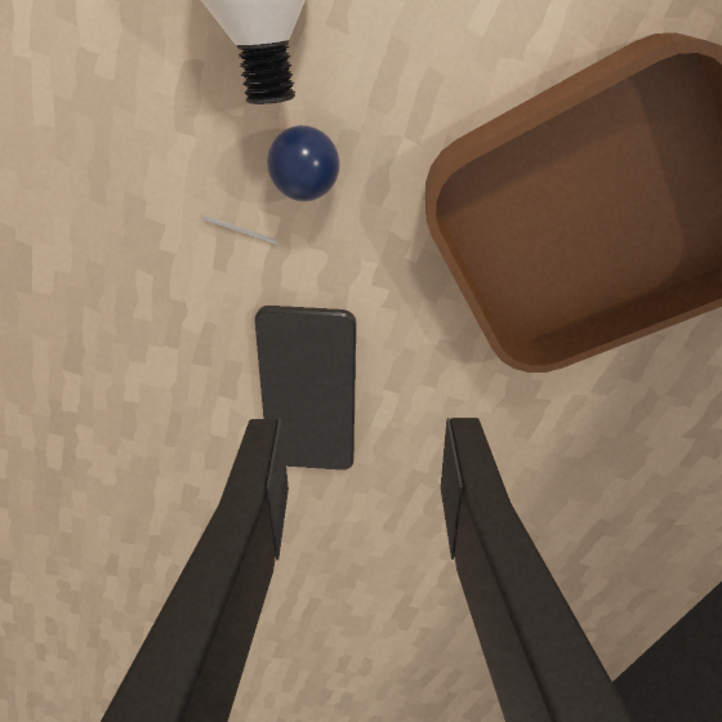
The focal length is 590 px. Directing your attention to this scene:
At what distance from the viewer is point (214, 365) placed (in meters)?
0.431

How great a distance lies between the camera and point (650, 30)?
0.296 meters

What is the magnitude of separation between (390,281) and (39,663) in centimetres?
63.3

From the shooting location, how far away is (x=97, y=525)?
0.540 m

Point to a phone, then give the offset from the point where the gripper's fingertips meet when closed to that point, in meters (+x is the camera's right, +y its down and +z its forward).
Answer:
(310, 382), offset (-0.037, -0.008, 0.277)

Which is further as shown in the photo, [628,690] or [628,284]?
[628,690]

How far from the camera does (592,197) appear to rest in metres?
0.341

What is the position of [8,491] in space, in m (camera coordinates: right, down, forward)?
(-0.311, 0.115, 0.524)

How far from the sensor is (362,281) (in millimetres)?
385

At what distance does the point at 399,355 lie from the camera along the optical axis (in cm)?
41.4

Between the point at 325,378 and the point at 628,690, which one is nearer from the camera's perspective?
the point at 325,378

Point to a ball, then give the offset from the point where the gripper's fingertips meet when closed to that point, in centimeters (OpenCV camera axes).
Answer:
(303, 163), offset (-3.0, -12.5, 16.2)

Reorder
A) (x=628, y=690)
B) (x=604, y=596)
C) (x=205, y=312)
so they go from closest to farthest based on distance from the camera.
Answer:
1. (x=205, y=312)
2. (x=604, y=596)
3. (x=628, y=690)

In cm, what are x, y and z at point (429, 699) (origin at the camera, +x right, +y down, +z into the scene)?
(7.7, 37.7, 66.1)

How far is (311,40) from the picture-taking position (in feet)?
1.018

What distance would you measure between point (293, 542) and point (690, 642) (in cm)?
44.1

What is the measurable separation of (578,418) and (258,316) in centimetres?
24.0

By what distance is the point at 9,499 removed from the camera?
530 millimetres

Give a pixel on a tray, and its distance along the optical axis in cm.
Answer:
(589, 206), 34.4 cm

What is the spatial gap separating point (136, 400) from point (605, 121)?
0.368 m
